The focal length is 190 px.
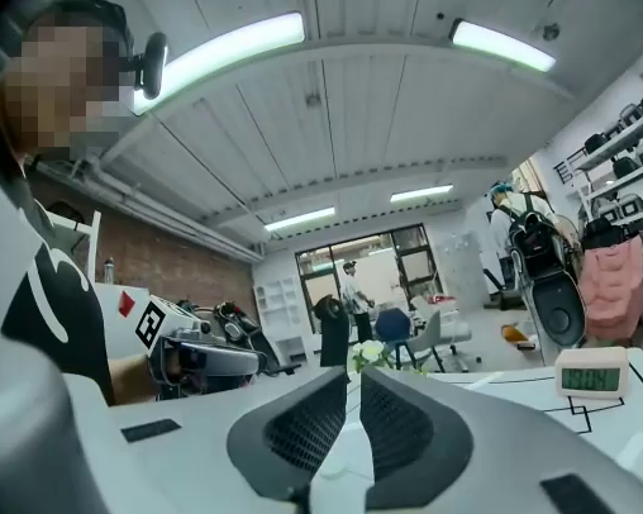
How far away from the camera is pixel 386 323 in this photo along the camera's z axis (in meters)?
2.185

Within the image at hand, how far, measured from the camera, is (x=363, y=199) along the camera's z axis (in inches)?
143.89

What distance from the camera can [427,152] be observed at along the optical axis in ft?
8.207

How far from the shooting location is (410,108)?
174.6 cm

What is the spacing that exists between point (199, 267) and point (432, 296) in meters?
4.664

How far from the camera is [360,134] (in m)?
2.125

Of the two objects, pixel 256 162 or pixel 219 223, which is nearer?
pixel 256 162

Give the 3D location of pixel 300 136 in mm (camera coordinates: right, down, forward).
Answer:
(-269, -1382, 2039)

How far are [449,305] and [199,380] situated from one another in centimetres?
460.5

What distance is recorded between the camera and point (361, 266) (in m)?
4.224

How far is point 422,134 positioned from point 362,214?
7.471ft

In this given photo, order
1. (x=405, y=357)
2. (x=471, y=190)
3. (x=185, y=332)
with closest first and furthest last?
(x=185, y=332) < (x=405, y=357) < (x=471, y=190)

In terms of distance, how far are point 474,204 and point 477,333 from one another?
353.1 centimetres

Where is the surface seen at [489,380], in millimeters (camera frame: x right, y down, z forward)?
(393, 294, 295)

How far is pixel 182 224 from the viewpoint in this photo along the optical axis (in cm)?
241.9

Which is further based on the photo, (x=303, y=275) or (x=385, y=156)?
(x=303, y=275)

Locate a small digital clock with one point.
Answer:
[593, 376]

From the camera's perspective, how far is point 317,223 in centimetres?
430.9
